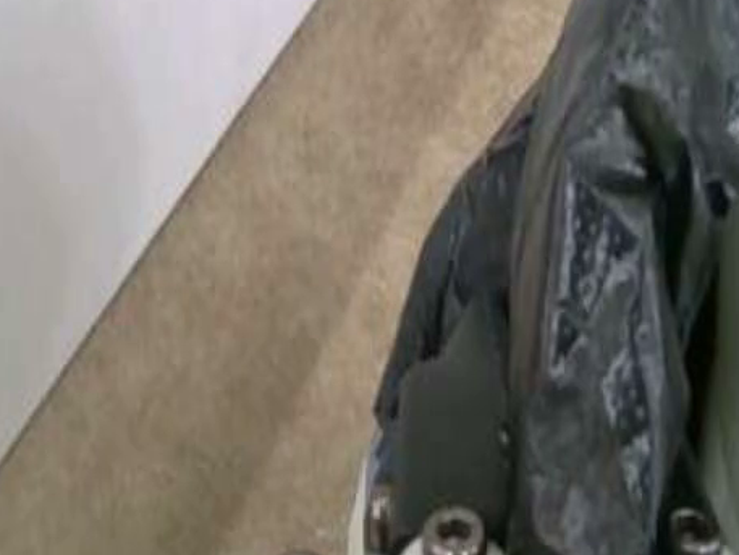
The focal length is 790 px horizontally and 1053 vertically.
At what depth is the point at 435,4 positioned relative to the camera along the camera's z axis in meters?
0.78

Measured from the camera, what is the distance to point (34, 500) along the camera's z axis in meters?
0.53

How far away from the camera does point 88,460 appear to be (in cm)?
54.3

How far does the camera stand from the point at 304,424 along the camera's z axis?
578 millimetres

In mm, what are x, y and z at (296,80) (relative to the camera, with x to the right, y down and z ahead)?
(-61, -128, 709)

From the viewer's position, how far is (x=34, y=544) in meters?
0.51

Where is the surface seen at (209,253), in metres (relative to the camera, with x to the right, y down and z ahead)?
(-0.121, -0.013, 0.625)

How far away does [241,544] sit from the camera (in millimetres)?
533

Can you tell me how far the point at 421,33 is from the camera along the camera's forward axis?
0.76 meters

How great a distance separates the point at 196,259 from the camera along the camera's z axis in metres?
0.62

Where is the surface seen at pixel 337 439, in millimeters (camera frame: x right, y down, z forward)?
(-22, 89, 577)

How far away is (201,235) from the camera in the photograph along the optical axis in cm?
63.0
